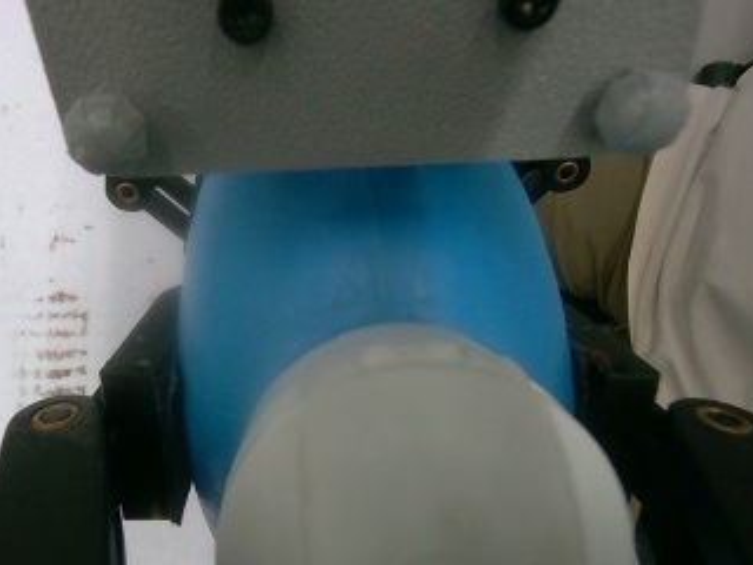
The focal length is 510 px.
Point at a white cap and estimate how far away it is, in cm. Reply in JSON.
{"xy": [415, 462], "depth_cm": 5.1}
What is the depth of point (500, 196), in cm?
8.0
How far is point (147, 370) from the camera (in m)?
0.073
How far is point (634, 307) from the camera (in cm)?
42.5
